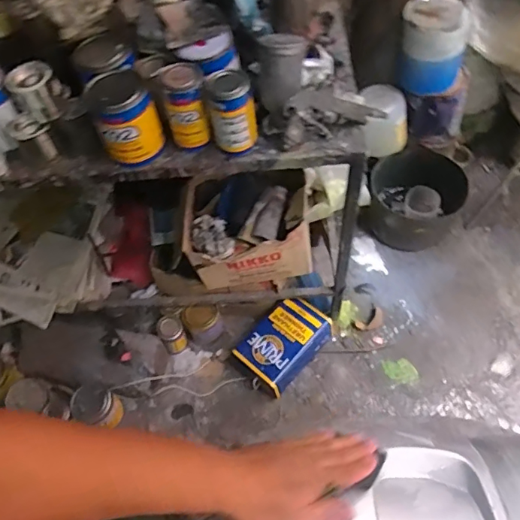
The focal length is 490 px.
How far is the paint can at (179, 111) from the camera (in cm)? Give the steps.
Opposite edges: (173, 63), (200, 148)
Actual span ≈ 15.3 cm
Span in the image = √((200 - 173)² + (148 - 63)²) = 89 px
Depth = focal length · actual span / span in the image = 490 · 15.3 / 89 = 84.2 cm
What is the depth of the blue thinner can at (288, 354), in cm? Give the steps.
Opposite edges: (314, 307), (255, 375)
Actual span ≈ 25.9 cm
Span in the image = √((314 - 255)² + (375 - 307)²) = 90 px
Depth = focal length · actual span / span in the image = 490 · 25.9 / 90 = 141.0 cm
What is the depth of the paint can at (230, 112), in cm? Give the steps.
Opposite edges: (224, 70), (240, 153)
Actual span ≈ 14.5 cm
Span in the image = √((240 - 224)² + (153 - 70)²) = 85 px
Depth = focal length · actual span / span in the image = 490 · 14.5 / 85 = 83.6 cm
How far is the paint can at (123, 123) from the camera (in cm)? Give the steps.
Opposite edges: (102, 73), (146, 162)
Actual span ≈ 17.2 cm
Span in the image = √((146 - 102)² + (162 - 73)²) = 99 px
Depth = focal length · actual span / span in the image = 490 · 17.2 / 99 = 85.1 cm
